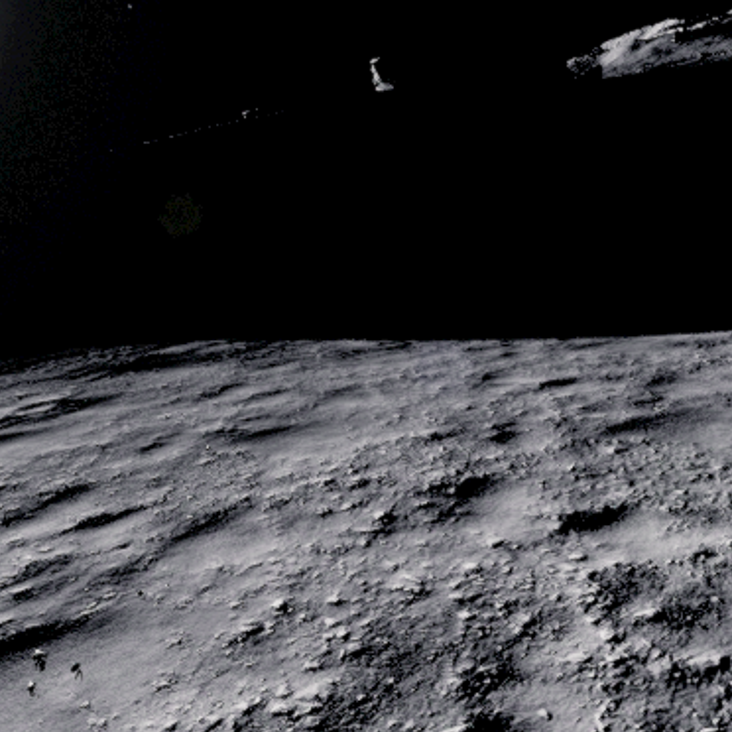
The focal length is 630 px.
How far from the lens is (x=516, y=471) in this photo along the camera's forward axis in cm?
597

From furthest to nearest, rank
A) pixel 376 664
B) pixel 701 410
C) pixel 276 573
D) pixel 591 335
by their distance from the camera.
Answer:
pixel 591 335 → pixel 701 410 → pixel 276 573 → pixel 376 664

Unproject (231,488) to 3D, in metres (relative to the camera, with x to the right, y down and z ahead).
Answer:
(-1.36, 1.18, 6.26)

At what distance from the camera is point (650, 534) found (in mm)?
4652

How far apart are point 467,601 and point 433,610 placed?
0.22 m

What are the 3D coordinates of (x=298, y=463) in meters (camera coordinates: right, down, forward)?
(-0.76, 1.00, 6.78)

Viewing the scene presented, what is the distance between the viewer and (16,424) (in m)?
9.45

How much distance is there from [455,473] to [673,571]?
84.3 inches

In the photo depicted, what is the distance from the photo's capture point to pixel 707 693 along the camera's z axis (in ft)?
10.4

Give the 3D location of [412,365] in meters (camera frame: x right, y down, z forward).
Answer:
(0.71, -0.05, 10.81)

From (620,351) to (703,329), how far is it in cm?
196

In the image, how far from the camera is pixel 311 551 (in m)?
4.78

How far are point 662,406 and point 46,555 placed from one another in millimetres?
6416

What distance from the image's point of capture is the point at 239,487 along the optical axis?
20.6 feet

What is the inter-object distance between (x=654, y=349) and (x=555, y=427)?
4.13 metres

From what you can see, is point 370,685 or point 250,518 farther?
point 250,518

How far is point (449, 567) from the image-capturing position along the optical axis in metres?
4.41

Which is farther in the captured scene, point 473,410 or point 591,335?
point 591,335

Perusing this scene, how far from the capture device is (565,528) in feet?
15.9

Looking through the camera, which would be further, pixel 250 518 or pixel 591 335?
pixel 591 335

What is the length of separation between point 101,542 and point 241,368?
257 inches

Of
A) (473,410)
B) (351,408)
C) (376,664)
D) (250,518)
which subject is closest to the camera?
(376,664)

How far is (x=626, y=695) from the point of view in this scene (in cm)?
318
